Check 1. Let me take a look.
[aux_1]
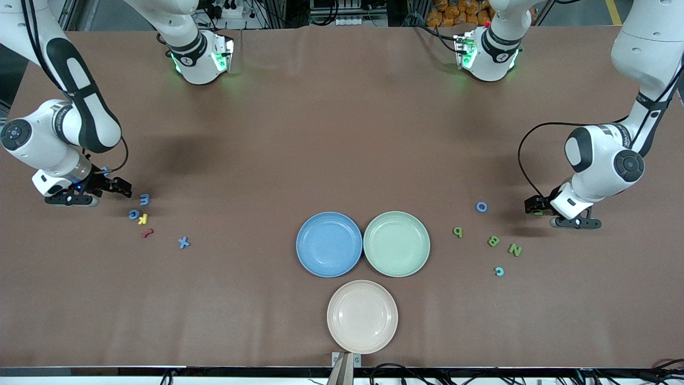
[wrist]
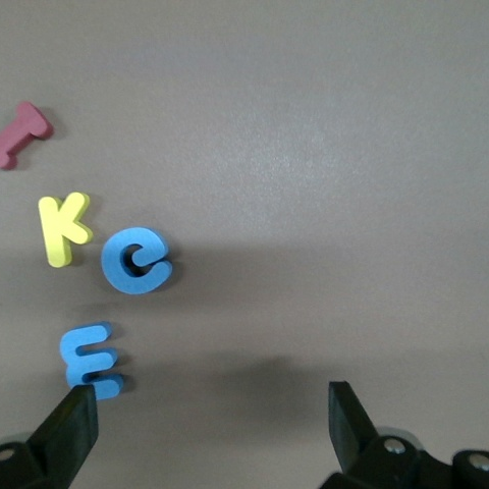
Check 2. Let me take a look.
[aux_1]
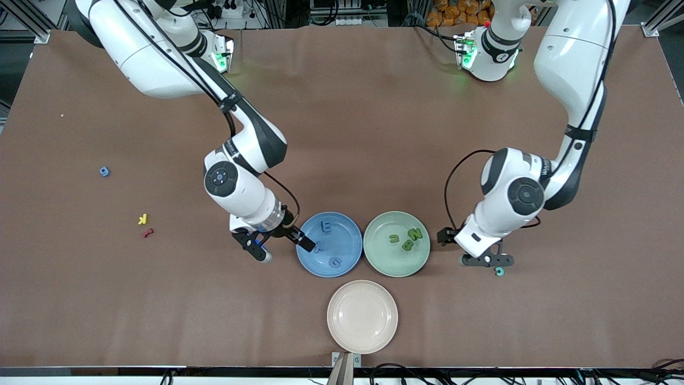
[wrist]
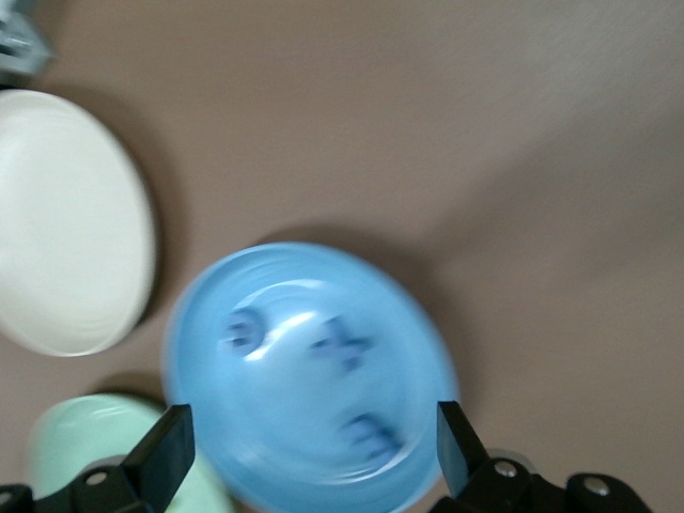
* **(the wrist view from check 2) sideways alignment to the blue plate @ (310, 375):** left 1 centimetre
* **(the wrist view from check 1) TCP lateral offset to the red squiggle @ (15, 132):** left 9 centimetres
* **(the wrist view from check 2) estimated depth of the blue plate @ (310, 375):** 28 centimetres
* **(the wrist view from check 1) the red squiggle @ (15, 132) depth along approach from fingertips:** 3 centimetres
